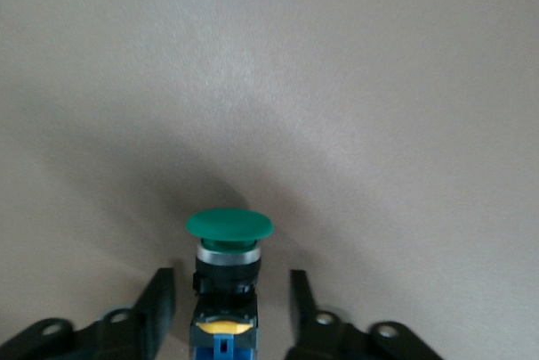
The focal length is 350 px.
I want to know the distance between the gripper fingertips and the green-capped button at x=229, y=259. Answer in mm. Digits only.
24

